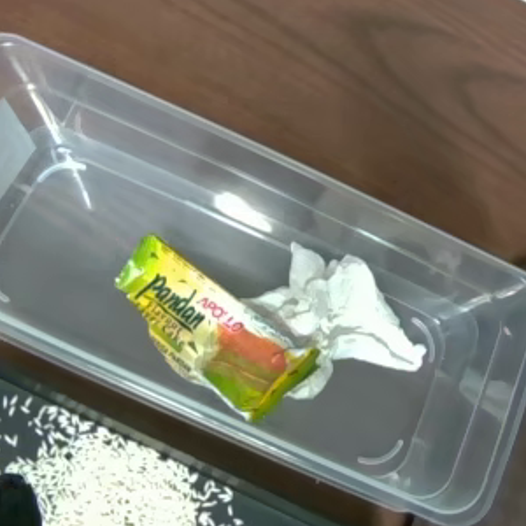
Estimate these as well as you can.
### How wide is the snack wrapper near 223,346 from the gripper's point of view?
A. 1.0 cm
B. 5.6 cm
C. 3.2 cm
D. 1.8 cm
B

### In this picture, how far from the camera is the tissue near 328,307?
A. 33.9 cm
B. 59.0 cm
A

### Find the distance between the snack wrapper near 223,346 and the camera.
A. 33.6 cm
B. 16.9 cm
A

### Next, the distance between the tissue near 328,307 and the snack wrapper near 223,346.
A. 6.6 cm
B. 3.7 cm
A

